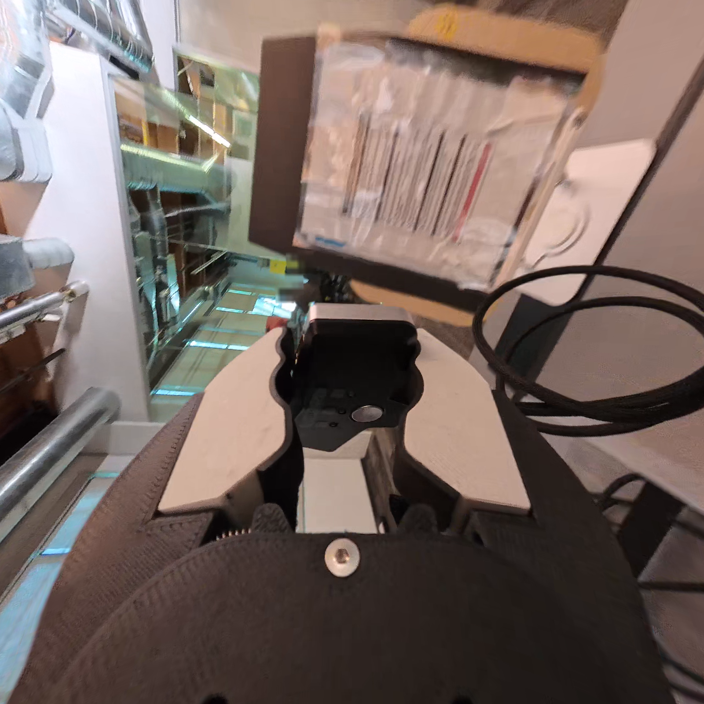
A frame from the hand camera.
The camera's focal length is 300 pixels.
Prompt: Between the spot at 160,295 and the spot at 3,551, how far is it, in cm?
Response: Roughly 276.8 centimeters

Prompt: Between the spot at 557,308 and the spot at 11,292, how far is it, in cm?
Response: Roughly 273.4 centimeters

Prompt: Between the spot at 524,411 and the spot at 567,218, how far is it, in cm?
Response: Roughly 46.6 centimeters

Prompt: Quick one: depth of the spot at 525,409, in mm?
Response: Roughly 162 millimeters

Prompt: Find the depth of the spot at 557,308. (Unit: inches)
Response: Roughly 19.1 inches

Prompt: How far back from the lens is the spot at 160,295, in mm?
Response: Roughly 3845 millimeters

